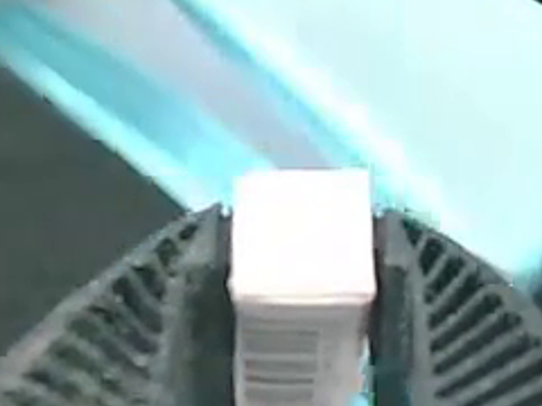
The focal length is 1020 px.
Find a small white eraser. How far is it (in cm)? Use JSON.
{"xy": [296, 346], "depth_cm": 12.7}
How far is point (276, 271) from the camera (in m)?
0.119
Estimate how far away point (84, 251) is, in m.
0.279
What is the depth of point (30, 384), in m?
0.095
